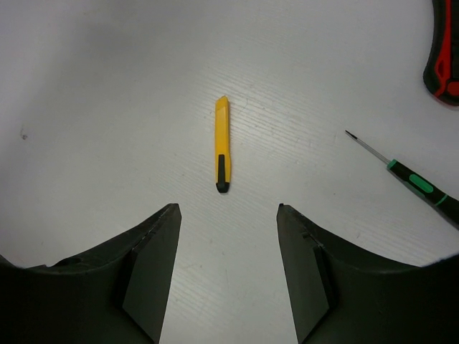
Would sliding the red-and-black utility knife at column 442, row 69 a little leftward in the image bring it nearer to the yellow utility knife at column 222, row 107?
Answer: yes
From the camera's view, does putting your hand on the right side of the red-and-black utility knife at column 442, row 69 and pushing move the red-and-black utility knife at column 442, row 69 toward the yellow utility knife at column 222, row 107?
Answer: yes
